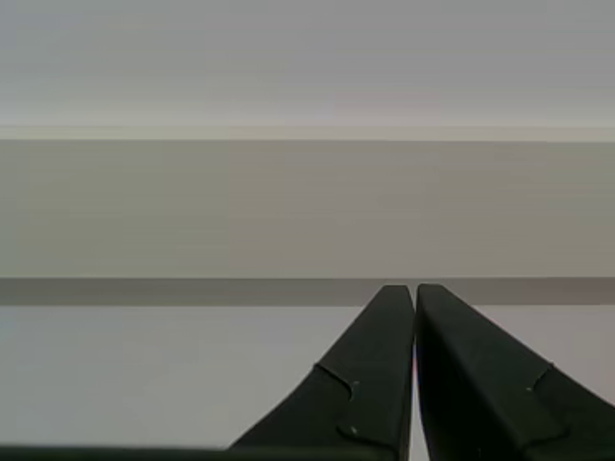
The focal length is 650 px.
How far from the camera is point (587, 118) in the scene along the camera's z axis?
1.360 ft

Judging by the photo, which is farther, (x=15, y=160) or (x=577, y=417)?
(x=15, y=160)

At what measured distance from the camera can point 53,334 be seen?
0.502 metres

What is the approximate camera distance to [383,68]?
1.347 feet

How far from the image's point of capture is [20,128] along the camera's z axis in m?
0.432

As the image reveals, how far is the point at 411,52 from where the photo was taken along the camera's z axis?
1.330 ft

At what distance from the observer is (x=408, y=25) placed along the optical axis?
1.309 ft

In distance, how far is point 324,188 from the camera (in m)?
0.426

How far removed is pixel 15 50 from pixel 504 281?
359mm

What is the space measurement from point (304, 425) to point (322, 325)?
0.430 meters

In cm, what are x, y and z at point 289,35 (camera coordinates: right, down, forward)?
(-1.1, -12.3, 40.5)

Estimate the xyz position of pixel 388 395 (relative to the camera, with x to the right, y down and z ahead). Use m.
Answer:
(0.008, 0.017, 0.067)

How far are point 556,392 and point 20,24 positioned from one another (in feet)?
1.398

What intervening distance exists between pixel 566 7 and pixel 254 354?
328mm

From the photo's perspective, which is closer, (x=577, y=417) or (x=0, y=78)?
(x=577, y=417)

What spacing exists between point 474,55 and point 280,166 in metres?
0.144

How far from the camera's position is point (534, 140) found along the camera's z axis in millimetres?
406

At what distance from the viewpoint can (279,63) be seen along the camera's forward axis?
412mm

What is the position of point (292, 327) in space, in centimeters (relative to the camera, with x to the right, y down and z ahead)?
(-1.1, 7.2, 49.0)

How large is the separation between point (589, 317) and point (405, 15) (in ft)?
0.825
